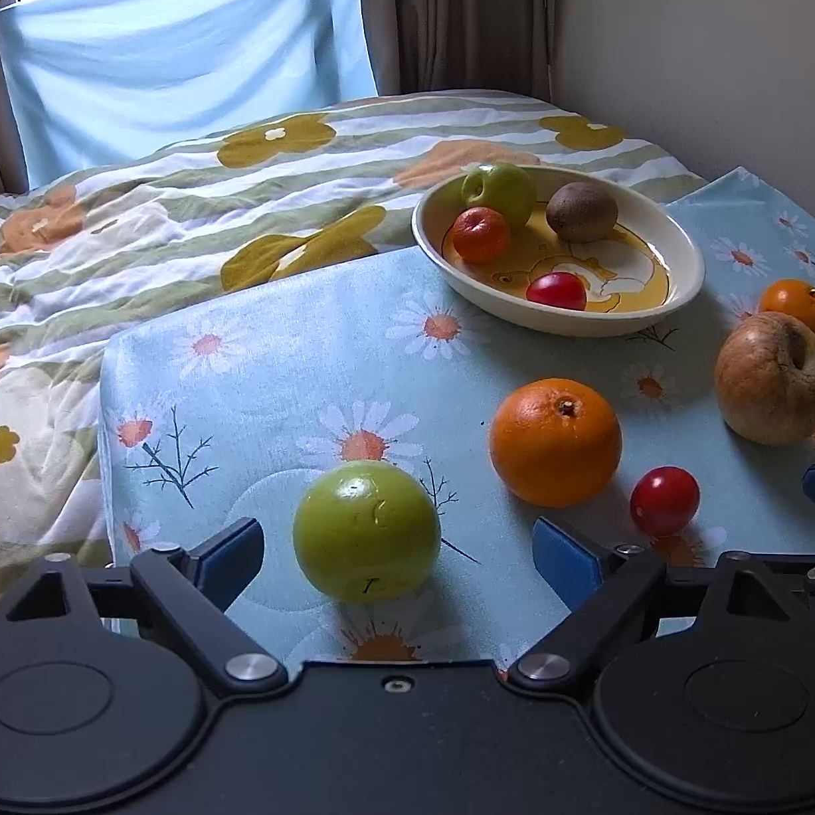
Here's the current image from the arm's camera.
- If I want to set a napkin beside the green apple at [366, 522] on the side facing the orange at [555, 432], which side of the green apple is that in the image, left or right?
- right
- Tap the orange at [555, 432] on its right side, camera view. Does the orange at [555, 432] end up farther or closer, relative to the green apple?
- closer
